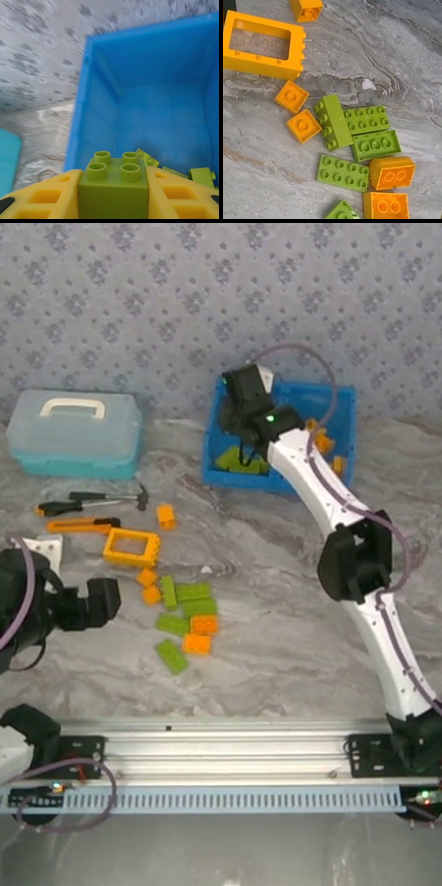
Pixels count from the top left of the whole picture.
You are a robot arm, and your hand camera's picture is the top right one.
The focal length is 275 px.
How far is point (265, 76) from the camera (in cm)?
35.1
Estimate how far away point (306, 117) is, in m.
0.339
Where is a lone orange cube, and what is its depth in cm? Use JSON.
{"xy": [305, 1], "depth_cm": 36.5}
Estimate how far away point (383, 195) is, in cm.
32.2
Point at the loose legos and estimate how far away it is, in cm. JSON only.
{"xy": [376, 145], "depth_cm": 35.2}
